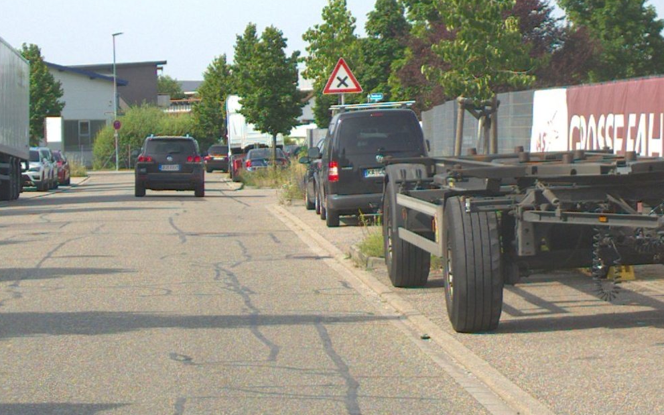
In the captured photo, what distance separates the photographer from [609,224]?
16.5 meters

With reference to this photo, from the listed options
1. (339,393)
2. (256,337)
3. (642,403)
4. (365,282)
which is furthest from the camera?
(365,282)

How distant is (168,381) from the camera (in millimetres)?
14792

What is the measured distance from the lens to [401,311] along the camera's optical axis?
67.8 ft

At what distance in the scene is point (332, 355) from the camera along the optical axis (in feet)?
54.7

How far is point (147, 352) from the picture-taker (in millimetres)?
16838

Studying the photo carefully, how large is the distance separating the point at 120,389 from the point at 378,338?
398cm

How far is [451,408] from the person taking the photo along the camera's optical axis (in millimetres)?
13543

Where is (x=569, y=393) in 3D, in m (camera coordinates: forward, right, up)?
(13.89, 1.43, -1.11)

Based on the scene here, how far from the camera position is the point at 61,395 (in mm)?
14055

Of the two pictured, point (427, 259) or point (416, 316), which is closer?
point (416, 316)

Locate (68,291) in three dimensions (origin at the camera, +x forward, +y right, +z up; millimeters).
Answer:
(22790, -2618, -830)

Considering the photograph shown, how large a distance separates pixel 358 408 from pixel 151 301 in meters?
8.50

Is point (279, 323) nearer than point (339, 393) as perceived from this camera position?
No

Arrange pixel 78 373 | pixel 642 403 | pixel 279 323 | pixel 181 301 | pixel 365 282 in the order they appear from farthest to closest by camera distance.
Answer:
pixel 365 282 > pixel 181 301 > pixel 279 323 > pixel 78 373 > pixel 642 403

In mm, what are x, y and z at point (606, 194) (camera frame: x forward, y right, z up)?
(17537, 2081, 94)

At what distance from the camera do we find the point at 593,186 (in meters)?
17.4

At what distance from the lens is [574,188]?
1745 centimetres

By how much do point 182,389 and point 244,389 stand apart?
0.40m

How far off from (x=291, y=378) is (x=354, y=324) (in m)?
4.39

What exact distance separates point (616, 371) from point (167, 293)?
27.6 ft

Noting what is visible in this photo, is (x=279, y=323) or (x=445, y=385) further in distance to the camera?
(x=279, y=323)

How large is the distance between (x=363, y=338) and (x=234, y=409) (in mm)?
4680
